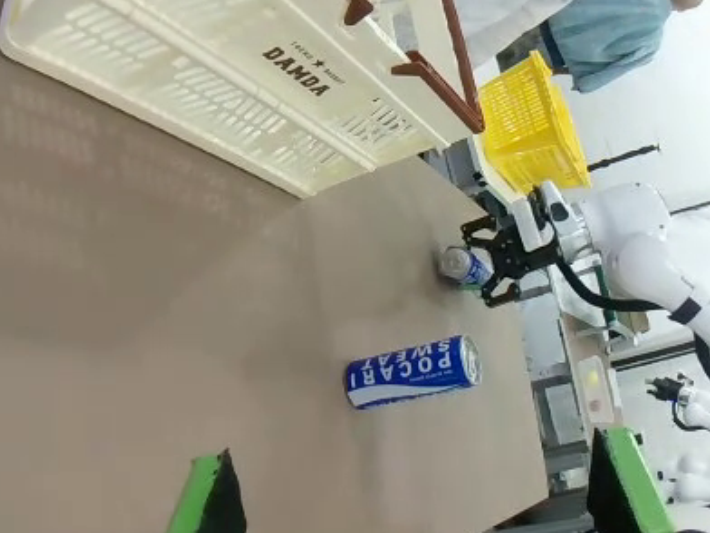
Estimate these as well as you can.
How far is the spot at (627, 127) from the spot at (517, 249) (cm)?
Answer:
approx 316.3 centimeters
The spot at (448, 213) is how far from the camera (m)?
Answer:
It's 1.099 meters away.
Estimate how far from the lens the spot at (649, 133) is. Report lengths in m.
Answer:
3.611 meters, roughly.
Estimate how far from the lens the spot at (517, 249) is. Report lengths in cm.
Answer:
Around 97.0 centimeters.
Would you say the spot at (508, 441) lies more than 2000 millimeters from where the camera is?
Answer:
no
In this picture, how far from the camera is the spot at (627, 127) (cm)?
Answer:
Approximately 368.5 centimeters.
